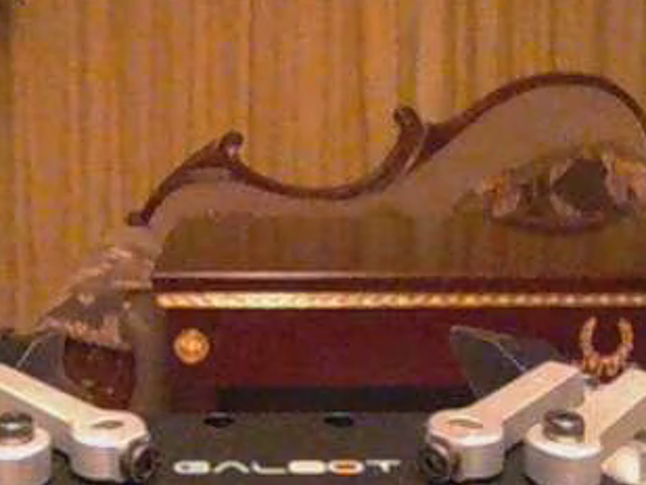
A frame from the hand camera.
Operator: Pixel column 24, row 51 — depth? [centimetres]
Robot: Roughly 297.0 cm from the viewpoint.
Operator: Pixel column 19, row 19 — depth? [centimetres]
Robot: Roughly 294.6 cm from the viewpoint.
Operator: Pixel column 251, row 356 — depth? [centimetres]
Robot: Roughly 109.8 cm from the viewpoint.
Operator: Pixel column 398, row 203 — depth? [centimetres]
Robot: Roughly 262.0 cm from the viewpoint.
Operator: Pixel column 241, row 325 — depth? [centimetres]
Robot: Roughly 108.7 cm from the viewpoint.
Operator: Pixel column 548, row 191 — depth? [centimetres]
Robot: Roughly 246.9 cm from the viewpoint.
